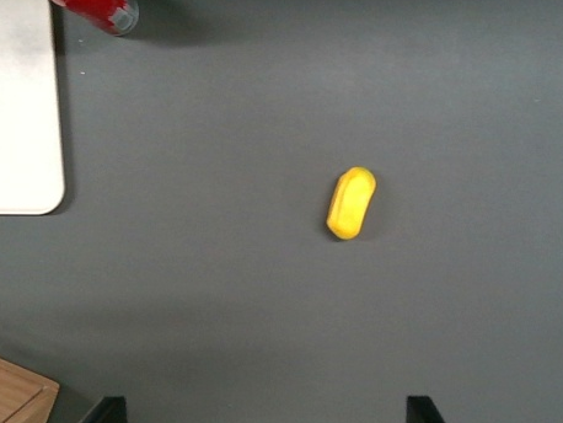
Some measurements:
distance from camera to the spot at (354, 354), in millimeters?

about 582mm

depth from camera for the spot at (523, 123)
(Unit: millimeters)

about 545mm

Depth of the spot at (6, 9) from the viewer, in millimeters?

about 551mm

